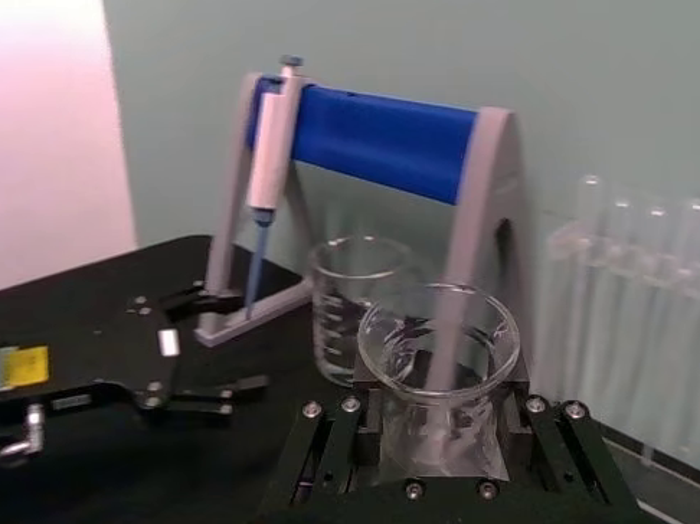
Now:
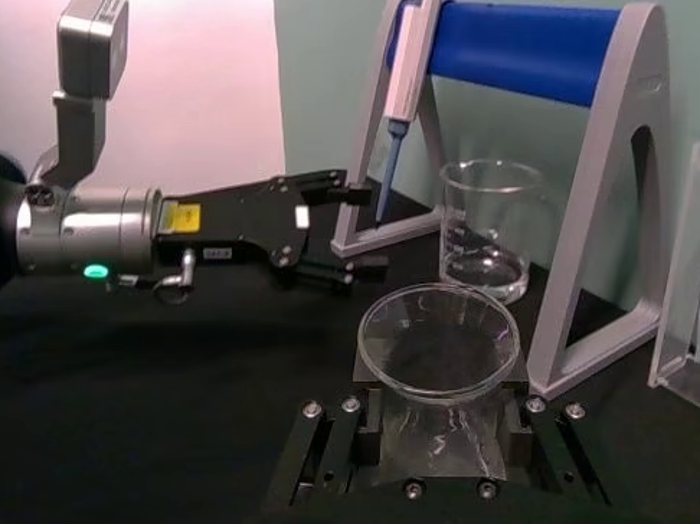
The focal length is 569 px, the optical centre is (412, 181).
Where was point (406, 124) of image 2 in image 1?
[272, 211]
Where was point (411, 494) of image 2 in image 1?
on the gripper
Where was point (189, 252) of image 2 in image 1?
[35, 409]
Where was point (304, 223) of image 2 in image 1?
[172, 350]
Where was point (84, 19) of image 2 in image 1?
out of view
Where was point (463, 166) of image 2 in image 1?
[332, 244]
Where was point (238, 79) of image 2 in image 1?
[72, 139]
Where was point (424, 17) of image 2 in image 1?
[285, 105]
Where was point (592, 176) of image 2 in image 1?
[462, 272]
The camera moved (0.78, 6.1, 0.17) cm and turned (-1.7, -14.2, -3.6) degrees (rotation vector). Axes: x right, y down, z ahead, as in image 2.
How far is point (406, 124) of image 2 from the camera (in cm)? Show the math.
Same point in image 1: (272, 211)
Lens distortion: small
Without the rotation = (272, 211) rotated by (1.7, 14.2, 3.6) degrees = (415, 189)
Shift in y = 189 - 124 = 65 px
Pixels from centre = 189 - 181 = 8 px
Depth = (focal length * move down - pixels from centre * move ahead) / shift = (569 * 6.1 - 8 * 0.17) / 65 = (3470.9 - 1.36) / 65 = 3469.54 / 65 = 53.4 cm
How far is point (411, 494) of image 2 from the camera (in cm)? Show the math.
Same point in image 1: it moves with the camera, so can't triangulate
Depth ~ 11.0 cm
